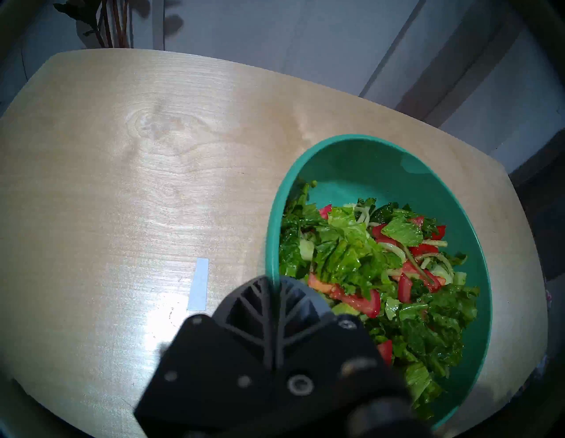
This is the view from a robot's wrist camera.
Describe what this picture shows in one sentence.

A black gripper is at the edge of a green bowl of salad with leafy greens and red pieces, on a light wooden table.

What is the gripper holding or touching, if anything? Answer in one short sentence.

The gripper is holding the rim of a green bowl.

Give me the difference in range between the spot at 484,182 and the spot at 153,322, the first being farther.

~272 mm.

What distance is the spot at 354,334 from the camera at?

~66 mm.

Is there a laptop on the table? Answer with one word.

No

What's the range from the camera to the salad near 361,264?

~150 mm.

